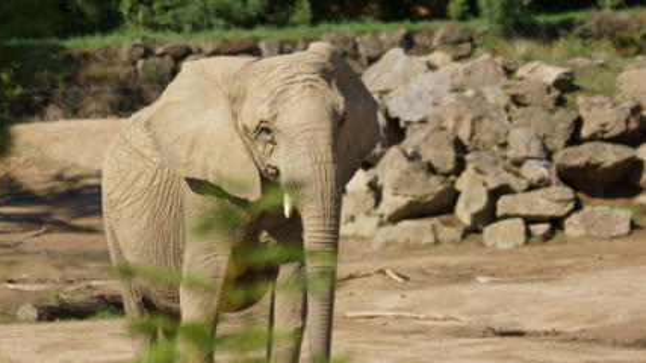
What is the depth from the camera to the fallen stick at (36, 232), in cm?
4100.0
